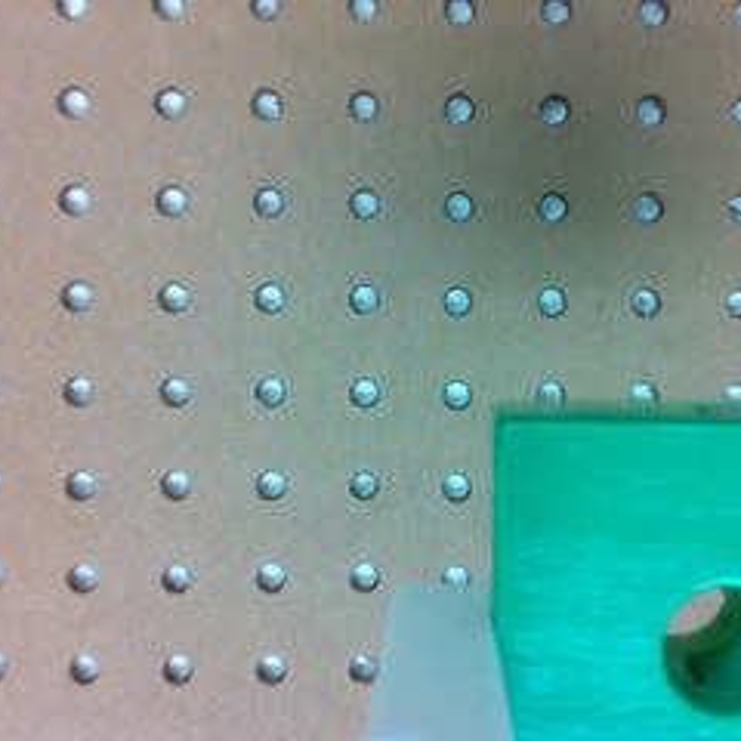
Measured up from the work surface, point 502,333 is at 0.0 cm.
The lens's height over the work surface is 25.4 cm.
